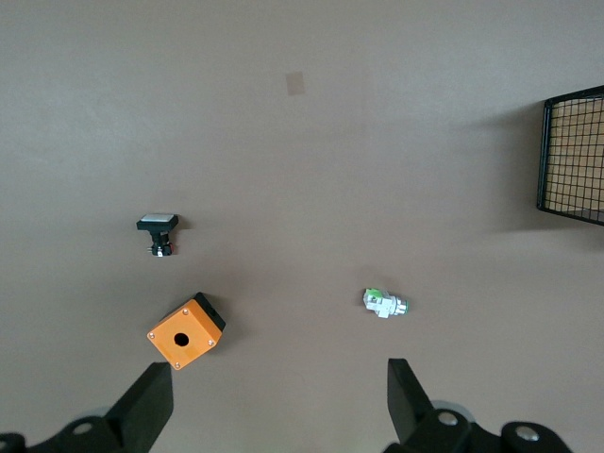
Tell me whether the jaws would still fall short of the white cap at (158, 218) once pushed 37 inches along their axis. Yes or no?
no
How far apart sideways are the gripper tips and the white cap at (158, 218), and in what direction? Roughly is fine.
left by 8 inches
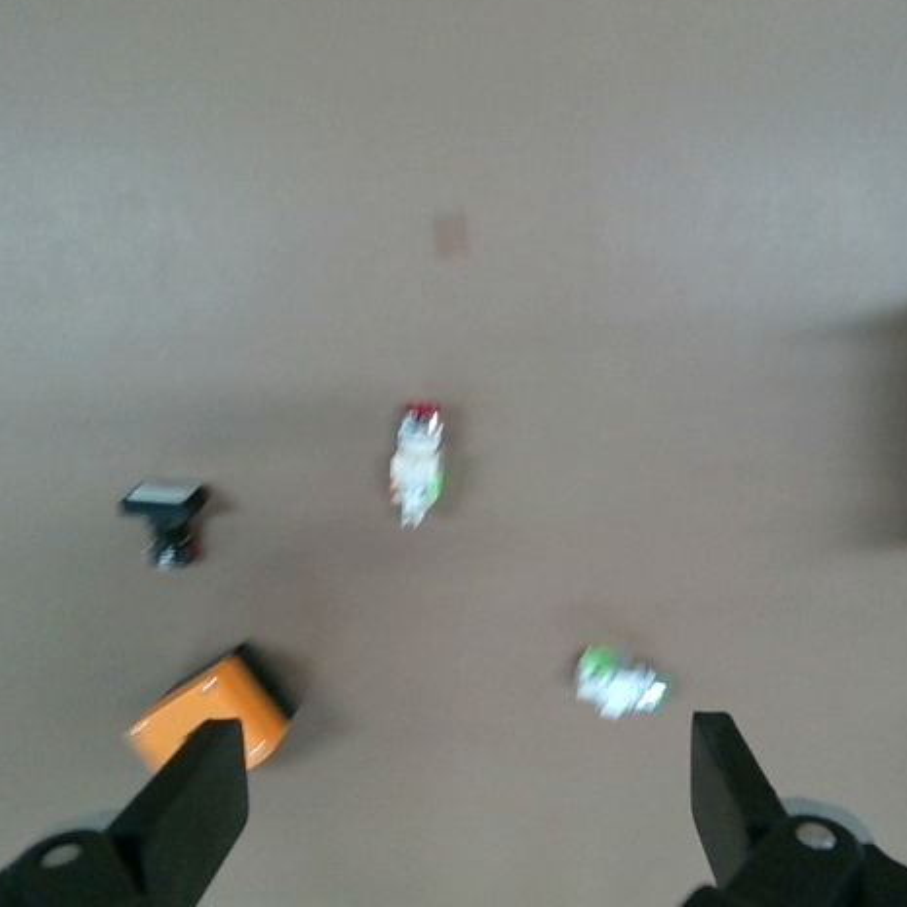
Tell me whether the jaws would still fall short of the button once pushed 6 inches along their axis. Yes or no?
yes
